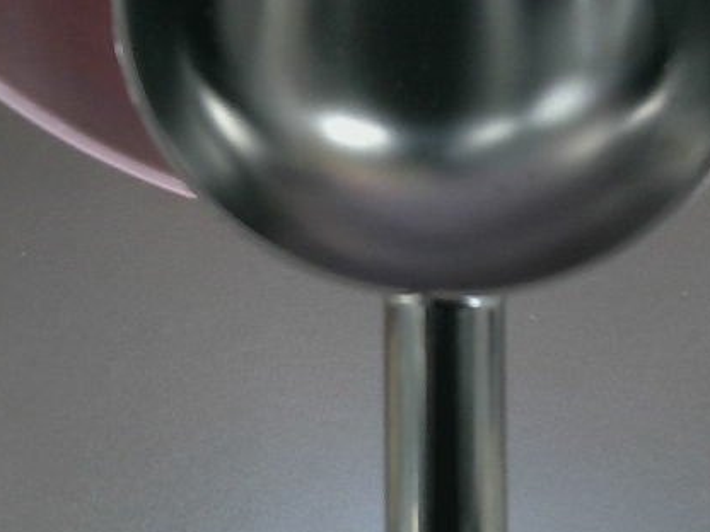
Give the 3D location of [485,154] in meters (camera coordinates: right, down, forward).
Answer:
(0.022, -0.019, 0.134)

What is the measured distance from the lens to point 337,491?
29.6cm

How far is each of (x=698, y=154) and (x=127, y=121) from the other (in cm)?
10.8

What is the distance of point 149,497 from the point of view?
28.8 cm

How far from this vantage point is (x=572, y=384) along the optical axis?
284 millimetres

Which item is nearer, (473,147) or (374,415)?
(473,147)

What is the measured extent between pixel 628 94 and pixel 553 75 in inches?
0.55

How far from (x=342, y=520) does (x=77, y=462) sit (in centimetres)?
9.9

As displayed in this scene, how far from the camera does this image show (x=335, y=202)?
13.4 centimetres

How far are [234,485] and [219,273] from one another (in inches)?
3.41

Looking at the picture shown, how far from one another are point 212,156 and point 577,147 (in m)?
0.063

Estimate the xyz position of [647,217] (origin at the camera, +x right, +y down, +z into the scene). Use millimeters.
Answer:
(53, -9, 142)

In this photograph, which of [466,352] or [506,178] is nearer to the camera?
[466,352]

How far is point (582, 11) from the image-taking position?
13.4 centimetres

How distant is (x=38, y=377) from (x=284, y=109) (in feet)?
0.554

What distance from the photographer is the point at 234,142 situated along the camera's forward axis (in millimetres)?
135

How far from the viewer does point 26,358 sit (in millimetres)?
258

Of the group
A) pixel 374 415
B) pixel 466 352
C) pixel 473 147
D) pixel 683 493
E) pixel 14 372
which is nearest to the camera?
pixel 466 352

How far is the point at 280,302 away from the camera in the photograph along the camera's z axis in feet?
0.843

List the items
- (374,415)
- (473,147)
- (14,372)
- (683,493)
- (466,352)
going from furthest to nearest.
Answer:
(683,493) > (374,415) > (14,372) > (473,147) > (466,352)

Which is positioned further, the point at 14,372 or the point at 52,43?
the point at 14,372

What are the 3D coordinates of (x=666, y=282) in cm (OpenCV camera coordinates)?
(10.6, 0.6, 26.8)

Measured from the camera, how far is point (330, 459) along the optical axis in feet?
0.946
